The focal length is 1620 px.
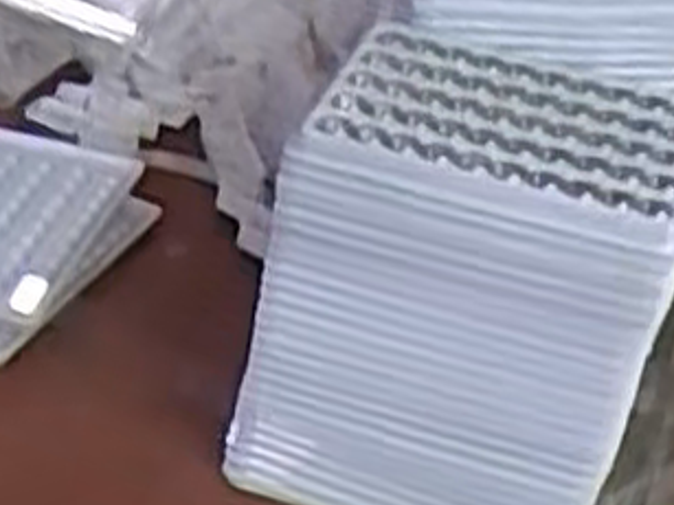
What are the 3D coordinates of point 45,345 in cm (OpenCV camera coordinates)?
(-11.1, 3.5, 61.5)

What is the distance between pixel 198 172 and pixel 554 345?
26.9cm

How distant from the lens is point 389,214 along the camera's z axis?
1.673 ft

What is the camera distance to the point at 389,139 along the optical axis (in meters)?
0.514

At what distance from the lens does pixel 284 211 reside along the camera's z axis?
1.720ft

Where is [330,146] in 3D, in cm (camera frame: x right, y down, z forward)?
(-0.2, -3.3, 50.7)

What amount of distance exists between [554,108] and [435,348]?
8.7 cm

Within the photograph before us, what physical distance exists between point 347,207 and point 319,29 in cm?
29.0

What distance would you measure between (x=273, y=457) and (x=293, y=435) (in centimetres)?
1.3

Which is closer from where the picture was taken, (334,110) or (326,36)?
(334,110)

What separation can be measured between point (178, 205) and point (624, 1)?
0.222m

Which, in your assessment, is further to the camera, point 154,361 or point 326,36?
point 326,36

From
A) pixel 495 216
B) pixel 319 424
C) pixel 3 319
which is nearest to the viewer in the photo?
pixel 495 216

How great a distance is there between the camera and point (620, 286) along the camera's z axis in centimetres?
49.1

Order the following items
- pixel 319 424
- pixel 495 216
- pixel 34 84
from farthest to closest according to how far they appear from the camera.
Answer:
pixel 34 84
pixel 319 424
pixel 495 216

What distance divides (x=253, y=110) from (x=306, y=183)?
0.259 metres

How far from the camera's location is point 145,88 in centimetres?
78.9

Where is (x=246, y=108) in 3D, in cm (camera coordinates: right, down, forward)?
(-4.3, -6.8, 77.1)

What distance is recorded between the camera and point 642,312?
494mm

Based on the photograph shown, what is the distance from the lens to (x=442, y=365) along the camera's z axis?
0.532 meters

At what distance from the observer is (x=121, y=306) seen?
65.4cm

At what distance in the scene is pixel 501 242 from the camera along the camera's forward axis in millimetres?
499

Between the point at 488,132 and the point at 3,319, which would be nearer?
the point at 488,132
